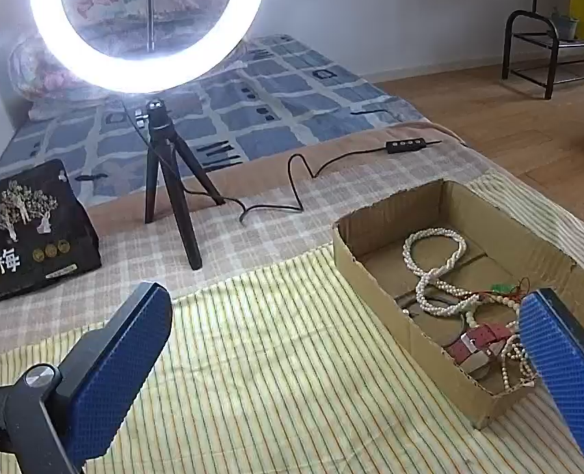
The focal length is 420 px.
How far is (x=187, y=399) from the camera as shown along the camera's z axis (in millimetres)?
366

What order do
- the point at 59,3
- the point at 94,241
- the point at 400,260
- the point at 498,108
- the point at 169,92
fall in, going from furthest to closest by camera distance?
the point at 498,108 → the point at 169,92 → the point at 94,241 → the point at 400,260 → the point at 59,3

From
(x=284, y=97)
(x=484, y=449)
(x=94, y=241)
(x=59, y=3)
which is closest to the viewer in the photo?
(x=484, y=449)

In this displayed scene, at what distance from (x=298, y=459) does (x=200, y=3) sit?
1099mm

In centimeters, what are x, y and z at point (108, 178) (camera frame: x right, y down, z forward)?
(-34.6, -9.8, 73.3)

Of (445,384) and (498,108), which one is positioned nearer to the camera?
(445,384)

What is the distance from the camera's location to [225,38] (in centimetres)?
42.3

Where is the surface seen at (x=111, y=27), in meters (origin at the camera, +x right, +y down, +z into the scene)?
(-0.511, -0.542, 0.970)

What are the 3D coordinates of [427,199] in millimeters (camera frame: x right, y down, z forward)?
(164, -44, 493)

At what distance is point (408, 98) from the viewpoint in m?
1.728

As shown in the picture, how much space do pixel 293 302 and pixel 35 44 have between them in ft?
3.390

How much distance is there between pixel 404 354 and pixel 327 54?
1.643 metres

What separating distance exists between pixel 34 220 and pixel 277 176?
37.2 centimetres

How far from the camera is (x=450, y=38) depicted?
1.866 metres

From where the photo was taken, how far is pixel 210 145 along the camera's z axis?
2.667ft

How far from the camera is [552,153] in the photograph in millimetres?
1241

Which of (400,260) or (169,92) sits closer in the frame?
(400,260)

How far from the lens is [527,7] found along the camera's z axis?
1.860m

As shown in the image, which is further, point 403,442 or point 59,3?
point 59,3

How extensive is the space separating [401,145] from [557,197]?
692mm

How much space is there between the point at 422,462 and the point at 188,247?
1.190 ft

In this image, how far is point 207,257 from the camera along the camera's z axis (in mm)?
526

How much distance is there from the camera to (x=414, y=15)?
5.718 feet
